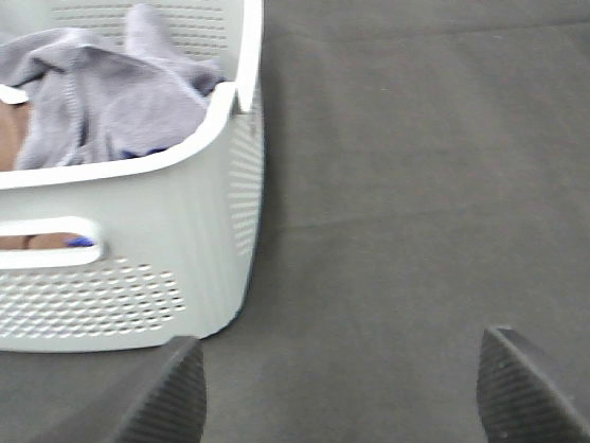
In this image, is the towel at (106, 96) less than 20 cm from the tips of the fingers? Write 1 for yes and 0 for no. 0
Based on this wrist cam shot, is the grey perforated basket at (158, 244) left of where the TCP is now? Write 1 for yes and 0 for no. 1
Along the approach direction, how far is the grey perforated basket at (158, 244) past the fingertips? Approx. 0.174 m.
